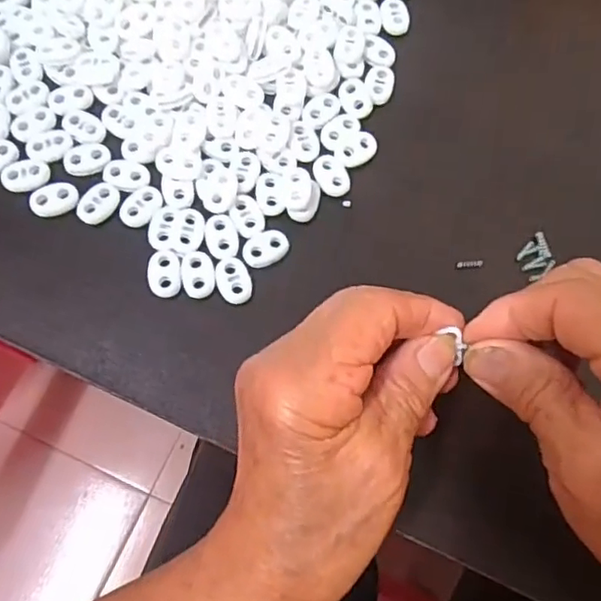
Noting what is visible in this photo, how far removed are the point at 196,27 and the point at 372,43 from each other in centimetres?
9.4

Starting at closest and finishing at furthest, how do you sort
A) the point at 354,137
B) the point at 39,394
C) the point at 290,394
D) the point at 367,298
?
the point at 290,394, the point at 367,298, the point at 354,137, the point at 39,394

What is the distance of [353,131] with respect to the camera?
0.306 meters

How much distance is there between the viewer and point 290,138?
30.0 centimetres

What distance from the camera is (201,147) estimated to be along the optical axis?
0.969 ft

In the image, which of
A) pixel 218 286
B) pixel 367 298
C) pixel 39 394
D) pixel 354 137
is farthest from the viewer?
pixel 39 394

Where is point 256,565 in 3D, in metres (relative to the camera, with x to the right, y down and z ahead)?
(-0.014, 0.081, 0.187)

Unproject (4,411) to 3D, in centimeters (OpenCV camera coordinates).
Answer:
(-49.1, 18.4, 99.3)

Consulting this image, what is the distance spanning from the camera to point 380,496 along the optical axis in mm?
184

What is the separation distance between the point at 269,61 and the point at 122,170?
0.095 meters

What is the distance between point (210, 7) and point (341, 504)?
0.253 metres

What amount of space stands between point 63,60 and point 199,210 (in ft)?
0.357

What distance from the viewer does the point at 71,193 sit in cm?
28.6

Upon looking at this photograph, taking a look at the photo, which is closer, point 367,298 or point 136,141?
point 367,298

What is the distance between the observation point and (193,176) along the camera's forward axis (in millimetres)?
290

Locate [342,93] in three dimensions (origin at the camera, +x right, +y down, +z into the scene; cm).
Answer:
(2.2, -10.8, 31.2)

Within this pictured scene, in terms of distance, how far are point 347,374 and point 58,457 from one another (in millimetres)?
958

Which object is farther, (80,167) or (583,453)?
(80,167)

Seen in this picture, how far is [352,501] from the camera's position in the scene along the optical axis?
18.1 centimetres

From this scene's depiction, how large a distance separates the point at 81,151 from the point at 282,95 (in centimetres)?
10.5

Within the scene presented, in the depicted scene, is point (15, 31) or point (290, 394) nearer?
point (290, 394)

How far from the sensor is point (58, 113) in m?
0.298

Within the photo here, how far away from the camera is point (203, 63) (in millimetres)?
304
